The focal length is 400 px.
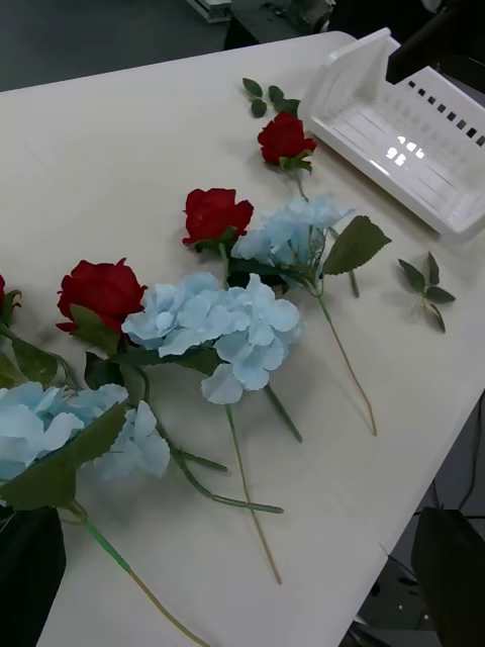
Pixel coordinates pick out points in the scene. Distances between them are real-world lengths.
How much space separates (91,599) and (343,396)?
315 millimetres

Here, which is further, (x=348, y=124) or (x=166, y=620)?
(x=348, y=124)

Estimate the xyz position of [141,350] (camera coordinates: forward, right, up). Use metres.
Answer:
(0.342, -0.085, -0.023)

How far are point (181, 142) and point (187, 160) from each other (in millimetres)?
39

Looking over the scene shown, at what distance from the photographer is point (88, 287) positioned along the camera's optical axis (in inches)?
14.28

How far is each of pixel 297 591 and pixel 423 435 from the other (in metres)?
0.238

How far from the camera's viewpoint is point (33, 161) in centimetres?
48.8

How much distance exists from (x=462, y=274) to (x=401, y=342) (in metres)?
0.222

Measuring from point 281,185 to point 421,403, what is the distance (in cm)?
37.8

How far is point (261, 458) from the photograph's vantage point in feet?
1.313

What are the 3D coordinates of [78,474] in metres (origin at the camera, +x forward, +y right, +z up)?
(0.341, -0.140, -0.131)

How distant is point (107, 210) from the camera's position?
48.8cm

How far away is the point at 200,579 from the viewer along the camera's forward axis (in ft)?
1.093

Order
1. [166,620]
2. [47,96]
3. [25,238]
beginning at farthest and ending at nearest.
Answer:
[47,96]
[25,238]
[166,620]

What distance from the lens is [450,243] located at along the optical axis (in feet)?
2.267

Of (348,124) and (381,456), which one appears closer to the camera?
(381,456)

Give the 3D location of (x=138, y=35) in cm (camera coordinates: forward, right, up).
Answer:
(208.5, -54.0, 153.4)

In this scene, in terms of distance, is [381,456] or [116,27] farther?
[116,27]

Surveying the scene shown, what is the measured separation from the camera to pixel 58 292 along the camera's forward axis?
0.410 m

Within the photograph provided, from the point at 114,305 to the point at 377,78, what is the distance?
755mm

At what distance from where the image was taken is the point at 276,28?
2.161 metres

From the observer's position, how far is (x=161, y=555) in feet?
1.090

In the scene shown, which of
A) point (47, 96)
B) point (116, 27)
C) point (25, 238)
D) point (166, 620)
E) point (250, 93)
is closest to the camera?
point (166, 620)
